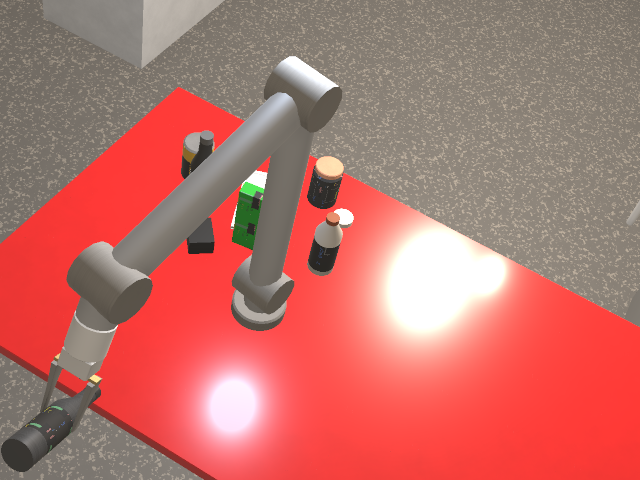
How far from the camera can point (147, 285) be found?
1.46 m

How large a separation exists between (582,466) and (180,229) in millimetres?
1020

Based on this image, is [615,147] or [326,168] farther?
[615,147]

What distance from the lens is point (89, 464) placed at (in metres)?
2.48

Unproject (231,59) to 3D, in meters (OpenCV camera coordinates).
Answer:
(-0.351, -0.716, 3.657)

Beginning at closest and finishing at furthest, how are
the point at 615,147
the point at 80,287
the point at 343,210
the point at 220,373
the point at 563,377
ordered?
the point at 80,287 < the point at 220,373 < the point at 563,377 < the point at 343,210 < the point at 615,147

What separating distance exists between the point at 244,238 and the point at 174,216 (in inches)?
26.25

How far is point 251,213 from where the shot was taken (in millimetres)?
2059

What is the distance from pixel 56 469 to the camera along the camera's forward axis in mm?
2452

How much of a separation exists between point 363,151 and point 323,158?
49.21 inches

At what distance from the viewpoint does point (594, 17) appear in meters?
4.29

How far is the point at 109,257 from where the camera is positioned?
144.0 centimetres

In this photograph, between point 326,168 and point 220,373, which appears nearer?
point 220,373

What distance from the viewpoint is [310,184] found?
2.24 meters

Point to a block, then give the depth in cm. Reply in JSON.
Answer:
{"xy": [202, 239], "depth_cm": 209.1}

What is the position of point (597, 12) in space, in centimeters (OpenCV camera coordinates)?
(130.2, -106.7, 432.6)

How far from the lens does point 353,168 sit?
337.8cm

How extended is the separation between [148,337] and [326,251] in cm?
43.4
